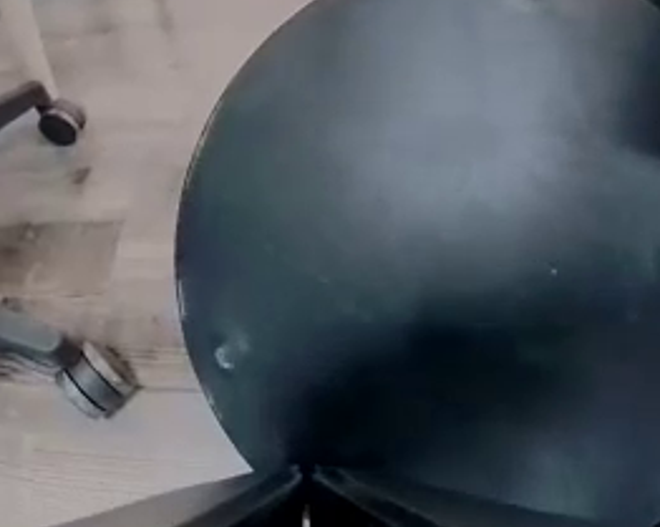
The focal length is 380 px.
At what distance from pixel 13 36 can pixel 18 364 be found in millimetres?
416

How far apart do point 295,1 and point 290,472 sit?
93.4cm

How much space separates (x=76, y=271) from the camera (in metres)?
0.377

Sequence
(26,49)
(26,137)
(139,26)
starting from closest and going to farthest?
(26,49) → (26,137) → (139,26)

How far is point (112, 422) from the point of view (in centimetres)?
30.3

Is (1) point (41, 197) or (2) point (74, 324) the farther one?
(1) point (41, 197)

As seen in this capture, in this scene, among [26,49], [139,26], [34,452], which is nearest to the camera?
[34,452]

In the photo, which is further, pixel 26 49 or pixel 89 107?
pixel 89 107

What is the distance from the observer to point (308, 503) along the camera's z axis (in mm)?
97

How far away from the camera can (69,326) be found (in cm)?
34.4

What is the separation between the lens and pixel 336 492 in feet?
0.291

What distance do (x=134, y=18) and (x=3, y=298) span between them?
661 mm

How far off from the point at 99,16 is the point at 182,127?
0.501 m

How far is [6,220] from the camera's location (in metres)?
0.399

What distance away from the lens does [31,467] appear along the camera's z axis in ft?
0.872

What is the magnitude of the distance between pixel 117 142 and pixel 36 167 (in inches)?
4.86

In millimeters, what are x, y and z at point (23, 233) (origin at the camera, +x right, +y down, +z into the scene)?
(-379, -42, 393)

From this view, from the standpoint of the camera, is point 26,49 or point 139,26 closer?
point 26,49

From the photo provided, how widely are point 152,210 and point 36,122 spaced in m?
0.309

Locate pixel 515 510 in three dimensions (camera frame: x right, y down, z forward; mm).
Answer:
(42, 55, 71)

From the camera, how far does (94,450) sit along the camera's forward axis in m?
0.287

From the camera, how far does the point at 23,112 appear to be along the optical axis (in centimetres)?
40.1

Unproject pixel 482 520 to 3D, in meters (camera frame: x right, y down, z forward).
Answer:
(0.033, 0.055, 0.069)
